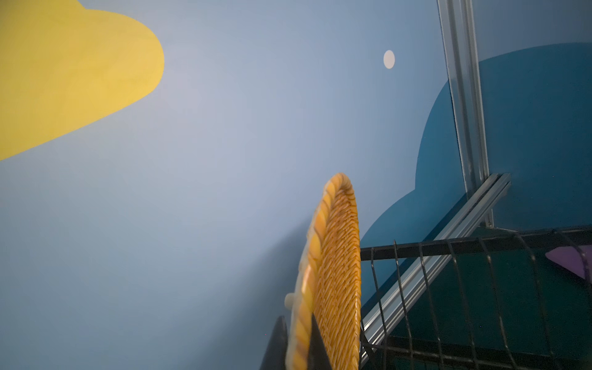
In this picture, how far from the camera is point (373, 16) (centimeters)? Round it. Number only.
30

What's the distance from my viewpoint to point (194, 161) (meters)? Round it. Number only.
0.22

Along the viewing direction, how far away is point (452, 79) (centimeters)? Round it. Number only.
40

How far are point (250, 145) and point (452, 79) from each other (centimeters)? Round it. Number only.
43

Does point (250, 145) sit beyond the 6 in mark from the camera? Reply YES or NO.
YES

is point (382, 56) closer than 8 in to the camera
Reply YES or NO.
NO

